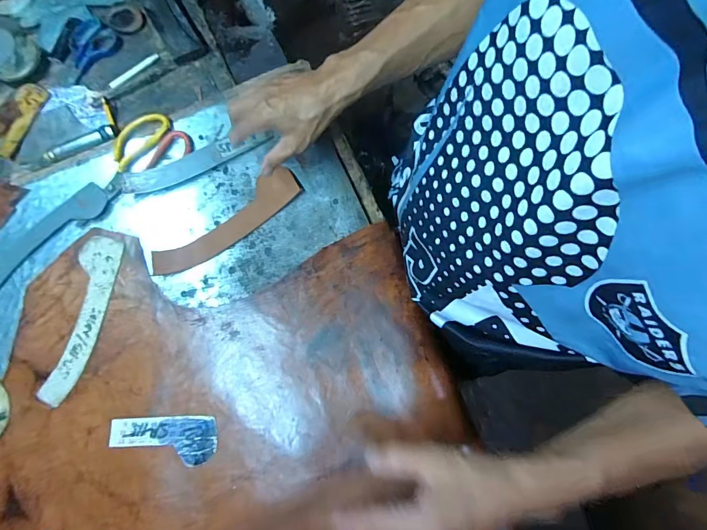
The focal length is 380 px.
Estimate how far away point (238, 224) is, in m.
0.49
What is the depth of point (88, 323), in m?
0.48
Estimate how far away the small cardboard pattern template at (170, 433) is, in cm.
44.0
